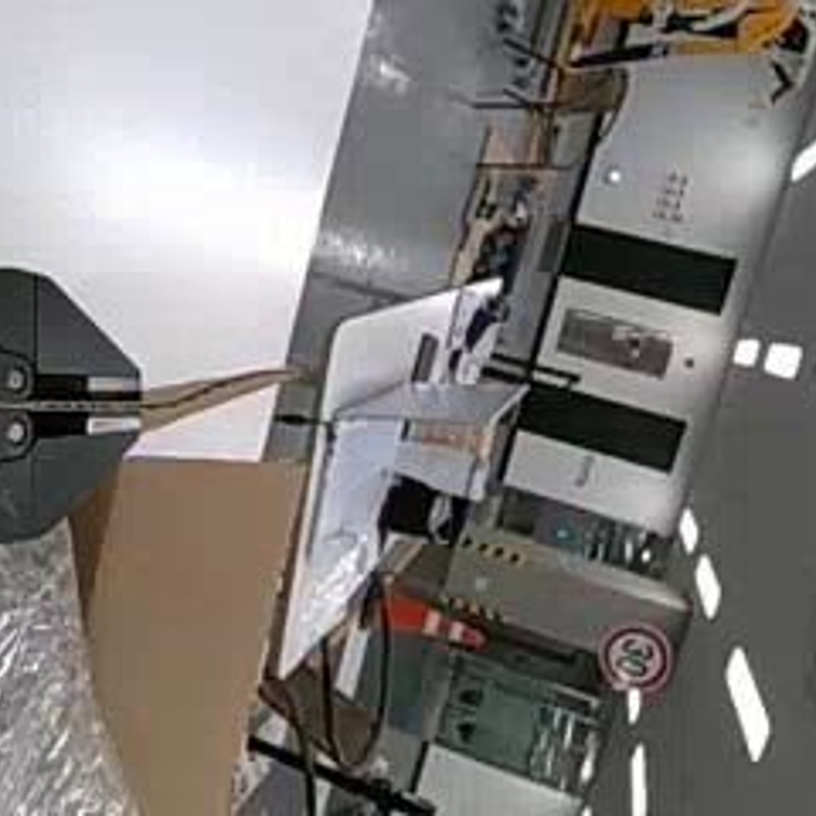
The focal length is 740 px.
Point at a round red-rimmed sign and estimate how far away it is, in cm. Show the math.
Position in the image: (637, 657)
Opposite edges: (600, 657), (671, 657)
Span in pixels = 671 - 600 = 71 px
True span ≈ 45.8 cm
Distance = focal length * true span / span in pixels = 740 * 45.8 / 71 = 477.4 cm
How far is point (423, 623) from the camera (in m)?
4.88
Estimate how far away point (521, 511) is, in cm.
1064.1
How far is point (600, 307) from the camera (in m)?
10.20
